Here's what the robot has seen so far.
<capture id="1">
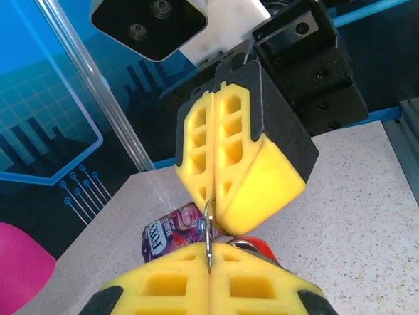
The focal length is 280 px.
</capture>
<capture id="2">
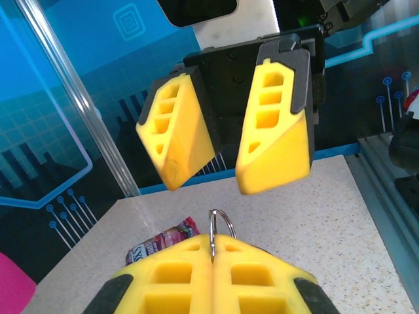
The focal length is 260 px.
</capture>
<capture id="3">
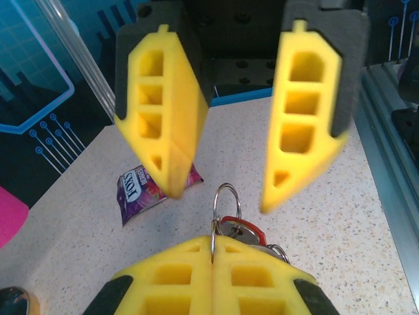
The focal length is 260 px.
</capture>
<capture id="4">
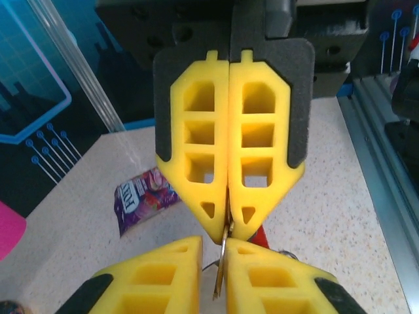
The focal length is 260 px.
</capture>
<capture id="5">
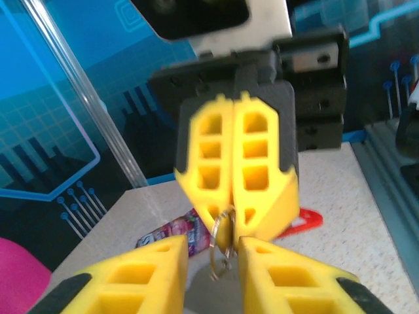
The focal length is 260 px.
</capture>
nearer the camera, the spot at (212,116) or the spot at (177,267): spot at (177,267)
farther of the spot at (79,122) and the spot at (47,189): spot at (79,122)
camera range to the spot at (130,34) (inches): 27
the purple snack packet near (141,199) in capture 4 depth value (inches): 18
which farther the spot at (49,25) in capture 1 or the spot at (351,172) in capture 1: spot at (49,25) in capture 1
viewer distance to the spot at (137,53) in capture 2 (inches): 28
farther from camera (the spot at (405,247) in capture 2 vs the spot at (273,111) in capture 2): spot at (405,247) in capture 2
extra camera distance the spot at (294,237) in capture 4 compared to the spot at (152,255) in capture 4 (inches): 11
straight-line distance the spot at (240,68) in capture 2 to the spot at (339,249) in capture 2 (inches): 13
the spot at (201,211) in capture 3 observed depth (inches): 16
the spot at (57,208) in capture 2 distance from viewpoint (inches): 26
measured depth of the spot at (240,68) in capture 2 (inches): 6
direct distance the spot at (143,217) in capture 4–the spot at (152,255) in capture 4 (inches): 16
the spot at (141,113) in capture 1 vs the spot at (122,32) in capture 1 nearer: spot at (122,32) in capture 1
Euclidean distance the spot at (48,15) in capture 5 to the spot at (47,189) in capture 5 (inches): 19
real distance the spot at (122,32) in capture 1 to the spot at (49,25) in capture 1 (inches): 30
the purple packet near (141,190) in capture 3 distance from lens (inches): 18
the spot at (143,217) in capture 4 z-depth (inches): 18
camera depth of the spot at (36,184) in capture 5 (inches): 25
